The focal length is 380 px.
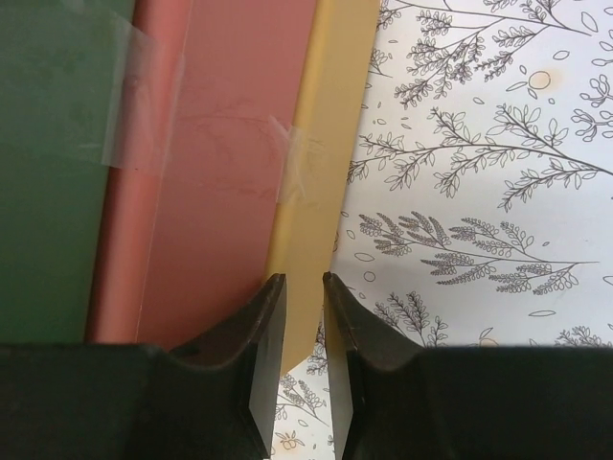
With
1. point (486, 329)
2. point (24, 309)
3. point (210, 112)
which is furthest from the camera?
point (486, 329)

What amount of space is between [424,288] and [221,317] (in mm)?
120

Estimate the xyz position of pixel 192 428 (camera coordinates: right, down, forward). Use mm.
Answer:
(-15, 25, 49)

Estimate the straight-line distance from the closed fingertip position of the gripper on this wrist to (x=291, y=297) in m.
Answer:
0.02

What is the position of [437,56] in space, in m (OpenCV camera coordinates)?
(0.070, -0.095, 0.199)

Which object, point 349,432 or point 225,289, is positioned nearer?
point 349,432

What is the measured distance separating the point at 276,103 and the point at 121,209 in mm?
66

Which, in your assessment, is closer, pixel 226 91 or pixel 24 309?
pixel 24 309

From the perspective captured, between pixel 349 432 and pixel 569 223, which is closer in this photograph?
pixel 349 432

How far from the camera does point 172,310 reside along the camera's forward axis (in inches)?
3.98

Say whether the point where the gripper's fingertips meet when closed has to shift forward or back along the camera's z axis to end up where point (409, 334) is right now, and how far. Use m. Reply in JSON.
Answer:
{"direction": "forward", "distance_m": 0.053}

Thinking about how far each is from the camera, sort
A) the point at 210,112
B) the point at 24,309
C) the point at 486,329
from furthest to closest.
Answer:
the point at 486,329 → the point at 210,112 → the point at 24,309

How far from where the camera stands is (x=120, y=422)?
0.102ft

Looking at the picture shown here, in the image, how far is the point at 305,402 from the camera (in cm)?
22.6

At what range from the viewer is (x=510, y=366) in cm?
3.3

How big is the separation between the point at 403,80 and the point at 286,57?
0.330 feet

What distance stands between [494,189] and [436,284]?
0.06 meters

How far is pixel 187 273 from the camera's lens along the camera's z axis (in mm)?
105

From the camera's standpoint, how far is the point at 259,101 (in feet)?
0.39

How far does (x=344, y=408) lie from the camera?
0.09 metres

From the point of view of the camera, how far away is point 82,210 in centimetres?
8.1

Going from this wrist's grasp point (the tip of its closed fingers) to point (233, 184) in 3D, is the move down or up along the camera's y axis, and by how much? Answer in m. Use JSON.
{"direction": "up", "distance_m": 0.035}

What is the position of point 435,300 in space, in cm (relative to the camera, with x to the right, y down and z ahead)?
(6.7, 3.5, 19.7)

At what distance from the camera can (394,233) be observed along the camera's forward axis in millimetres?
207

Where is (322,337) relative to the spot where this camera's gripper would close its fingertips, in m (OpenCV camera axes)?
(0.010, 0.042, 0.073)

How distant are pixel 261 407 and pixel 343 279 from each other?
13.2 centimetres

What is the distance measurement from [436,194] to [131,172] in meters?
0.16
